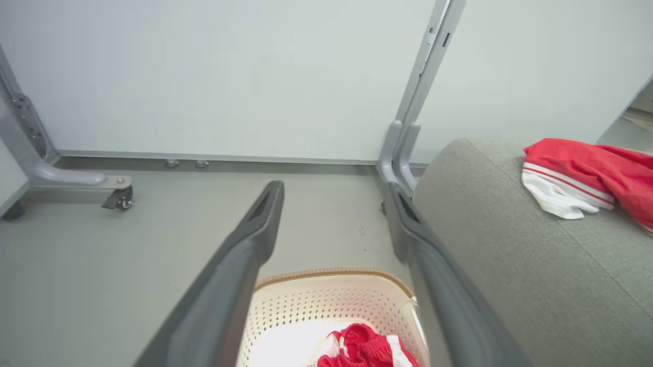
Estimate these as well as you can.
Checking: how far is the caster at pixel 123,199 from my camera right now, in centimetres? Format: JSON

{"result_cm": 59.1}

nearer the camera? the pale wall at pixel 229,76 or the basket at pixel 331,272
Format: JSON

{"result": "basket"}

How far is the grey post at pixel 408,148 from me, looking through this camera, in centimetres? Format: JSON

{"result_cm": 82.6}

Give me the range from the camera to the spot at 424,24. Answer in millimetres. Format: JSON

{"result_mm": 616}

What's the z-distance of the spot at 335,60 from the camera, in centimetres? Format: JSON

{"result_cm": 62.8}

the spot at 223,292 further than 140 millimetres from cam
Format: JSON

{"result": false}

